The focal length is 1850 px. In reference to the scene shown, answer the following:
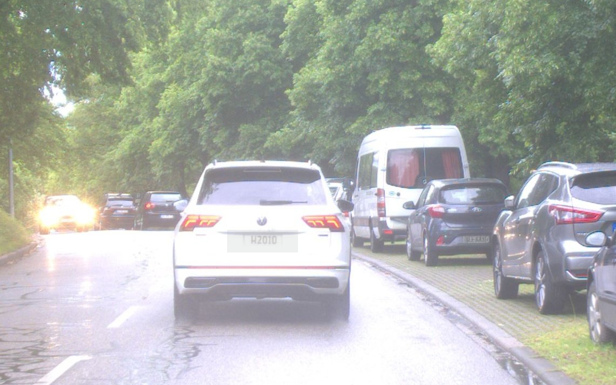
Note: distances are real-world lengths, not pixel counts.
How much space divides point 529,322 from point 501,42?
1693 centimetres

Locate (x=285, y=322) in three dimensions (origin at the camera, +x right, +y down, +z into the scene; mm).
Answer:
(-224, 1290, 18558)

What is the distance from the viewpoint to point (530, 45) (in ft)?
93.7

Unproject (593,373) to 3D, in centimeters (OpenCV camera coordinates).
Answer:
(208, 131, 1346)

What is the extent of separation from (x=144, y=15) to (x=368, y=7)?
20.4 meters

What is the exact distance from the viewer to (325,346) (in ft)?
53.2

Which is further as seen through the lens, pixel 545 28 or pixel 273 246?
pixel 545 28

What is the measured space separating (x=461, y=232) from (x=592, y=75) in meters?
4.29

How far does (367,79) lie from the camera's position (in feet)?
201

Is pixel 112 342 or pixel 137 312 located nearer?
pixel 112 342

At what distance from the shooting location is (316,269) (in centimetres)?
1785

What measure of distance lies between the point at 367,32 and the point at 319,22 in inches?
333

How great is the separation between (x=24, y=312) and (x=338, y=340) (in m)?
5.41

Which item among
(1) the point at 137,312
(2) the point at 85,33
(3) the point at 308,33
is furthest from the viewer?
(3) the point at 308,33

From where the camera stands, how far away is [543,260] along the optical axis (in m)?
19.6

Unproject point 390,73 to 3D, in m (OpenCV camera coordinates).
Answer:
(2.69, -3.84, 60.23)

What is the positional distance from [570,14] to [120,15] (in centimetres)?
1583

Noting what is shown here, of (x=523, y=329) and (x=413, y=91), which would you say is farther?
(x=413, y=91)

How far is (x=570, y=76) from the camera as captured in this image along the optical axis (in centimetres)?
2862

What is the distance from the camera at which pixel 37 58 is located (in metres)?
47.9

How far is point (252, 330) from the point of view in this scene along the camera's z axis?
1771cm

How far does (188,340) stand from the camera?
53.9ft

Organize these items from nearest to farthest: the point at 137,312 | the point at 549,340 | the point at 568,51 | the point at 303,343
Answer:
1. the point at 549,340
2. the point at 303,343
3. the point at 137,312
4. the point at 568,51
